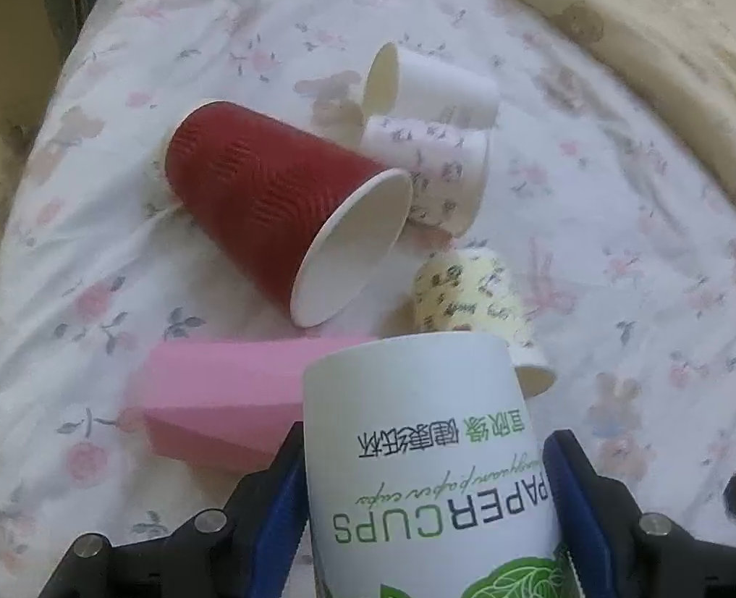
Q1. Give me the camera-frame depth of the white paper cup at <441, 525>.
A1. About 7.1 cm from the camera.

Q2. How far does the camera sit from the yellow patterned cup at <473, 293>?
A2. 20.5 cm, roughly.

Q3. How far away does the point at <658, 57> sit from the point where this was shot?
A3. About 37.6 cm from the camera.

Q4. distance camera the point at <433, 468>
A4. Maybe 7.6 cm.

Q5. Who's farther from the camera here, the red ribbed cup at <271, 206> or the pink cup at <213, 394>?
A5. The red ribbed cup is the more distant one.

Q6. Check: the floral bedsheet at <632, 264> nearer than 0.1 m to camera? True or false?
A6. False

